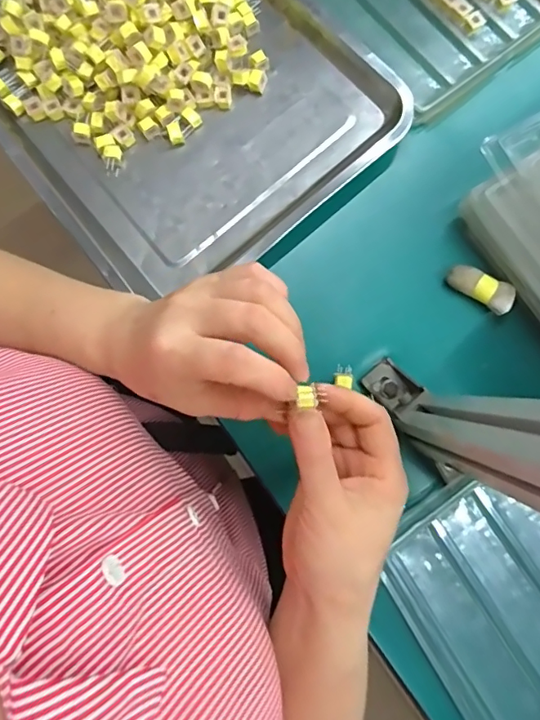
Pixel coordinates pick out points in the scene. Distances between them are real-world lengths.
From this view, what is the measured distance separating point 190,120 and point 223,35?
7.8 centimetres

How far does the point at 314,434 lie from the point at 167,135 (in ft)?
0.93

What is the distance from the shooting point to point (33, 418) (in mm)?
316

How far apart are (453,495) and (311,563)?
142mm

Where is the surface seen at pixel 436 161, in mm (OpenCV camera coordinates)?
(143, -172, 399)

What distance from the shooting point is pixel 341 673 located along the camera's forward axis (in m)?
0.28

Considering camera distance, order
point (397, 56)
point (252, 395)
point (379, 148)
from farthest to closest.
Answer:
point (397, 56), point (379, 148), point (252, 395)

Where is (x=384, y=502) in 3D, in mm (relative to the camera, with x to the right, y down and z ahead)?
(58, 68, 276)

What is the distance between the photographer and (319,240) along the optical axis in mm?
399

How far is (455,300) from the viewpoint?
0.40 m

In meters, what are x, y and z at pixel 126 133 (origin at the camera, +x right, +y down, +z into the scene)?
(-0.123, -0.195, 0.393)

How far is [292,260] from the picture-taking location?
399mm

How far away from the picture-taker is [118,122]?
1.278 feet

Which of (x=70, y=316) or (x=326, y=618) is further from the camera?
(x=70, y=316)

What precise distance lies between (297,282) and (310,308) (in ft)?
0.08

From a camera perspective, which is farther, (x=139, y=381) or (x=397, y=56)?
(x=397, y=56)

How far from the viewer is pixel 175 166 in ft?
1.33

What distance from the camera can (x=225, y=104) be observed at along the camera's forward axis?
1.301ft

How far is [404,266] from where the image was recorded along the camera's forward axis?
40.1 centimetres

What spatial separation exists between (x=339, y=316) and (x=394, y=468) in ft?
0.52

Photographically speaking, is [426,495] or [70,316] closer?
[70,316]

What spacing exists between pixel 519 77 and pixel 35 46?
422 mm

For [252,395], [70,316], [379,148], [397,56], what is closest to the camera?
[252,395]
